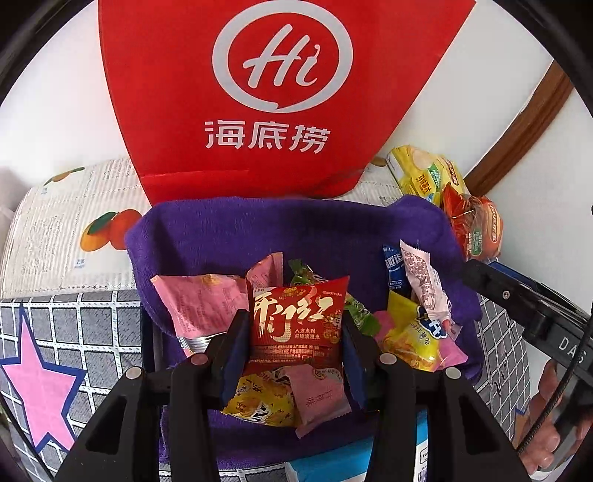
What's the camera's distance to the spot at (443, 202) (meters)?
About 0.265m.

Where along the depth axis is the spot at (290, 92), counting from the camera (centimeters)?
About 12.0cm.

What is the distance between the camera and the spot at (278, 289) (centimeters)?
About 11.2cm.

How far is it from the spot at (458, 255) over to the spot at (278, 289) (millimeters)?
About 244mm.

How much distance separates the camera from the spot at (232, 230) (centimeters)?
About 18.9cm.

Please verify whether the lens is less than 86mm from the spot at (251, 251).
No.

